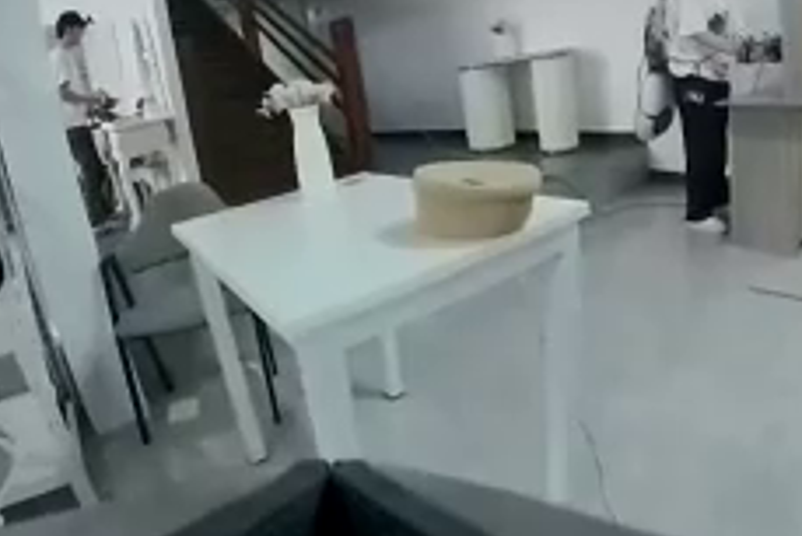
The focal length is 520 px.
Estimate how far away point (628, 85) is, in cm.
334.9
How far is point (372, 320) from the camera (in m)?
0.698
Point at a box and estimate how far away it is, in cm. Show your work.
Position in the image: (474, 197)
Edge pixels: (415, 201), (534, 201)
Size in the image = 534 - 415 = 119 px
Real size ~ 18.9 cm
Depth = focal length * real size / size in the image = 520 * 18.9 / 119 = 82.6 cm
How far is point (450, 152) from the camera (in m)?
4.293
